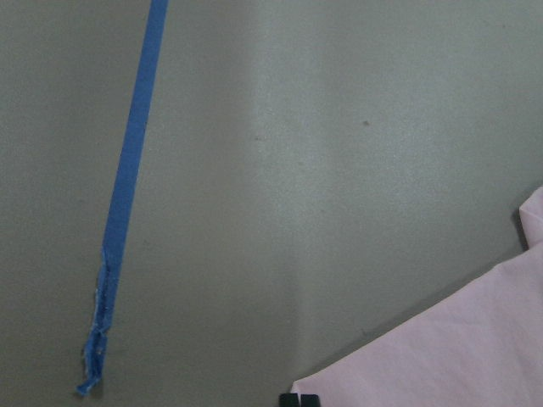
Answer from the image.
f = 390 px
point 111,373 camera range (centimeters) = 16
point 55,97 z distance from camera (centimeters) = 20
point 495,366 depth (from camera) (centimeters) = 18
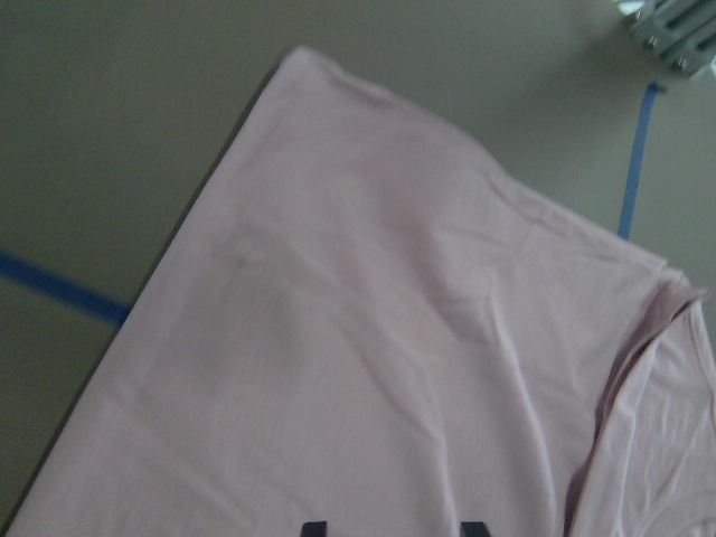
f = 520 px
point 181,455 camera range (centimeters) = 23
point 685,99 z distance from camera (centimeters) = 43
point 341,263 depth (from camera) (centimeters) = 28
